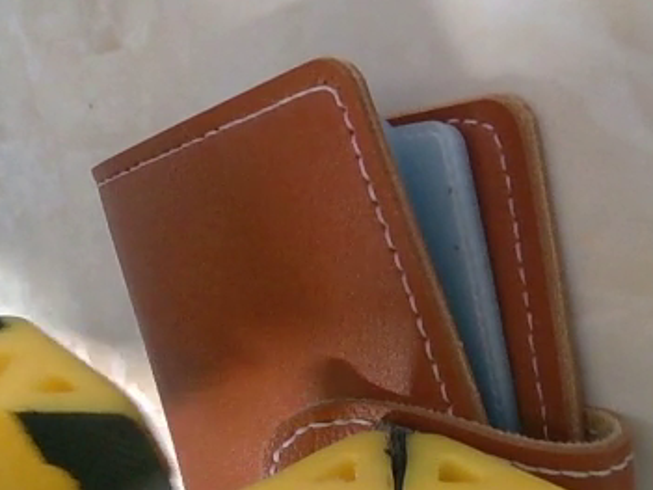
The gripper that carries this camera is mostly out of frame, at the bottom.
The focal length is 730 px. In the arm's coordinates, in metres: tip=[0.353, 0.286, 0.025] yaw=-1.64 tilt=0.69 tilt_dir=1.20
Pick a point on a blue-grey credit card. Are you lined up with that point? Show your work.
Blue-grey credit card: pixel (428, 149)
Going straight down, the gripper lands at: (474, 416)
Error right in the image ~ -0.004 m
Error up in the image ~ 0.040 m
Image right, in the arm's axes = (cos(yaw), sin(yaw)) = (cos(-1.64), sin(-1.64)) = (-0.069, -0.998)
Image up, in the arm's axes = (-sin(yaw), cos(yaw)) = (0.998, -0.069)
Move = error right * image right + error up * image up = -0.004 * (-0.069, -0.998) + 0.040 * (0.998, -0.069) = (0.040, 0.001) m
New position = tip + move = (0.353, 0.286) + (0.040, 0.001) = (0.393, 0.287) m
Distance to move = sqrt(0.040**2 + 0.001**2) = 0.040 m
Lined up (within 0.02 m)? 0.040 >= 0.02, so no
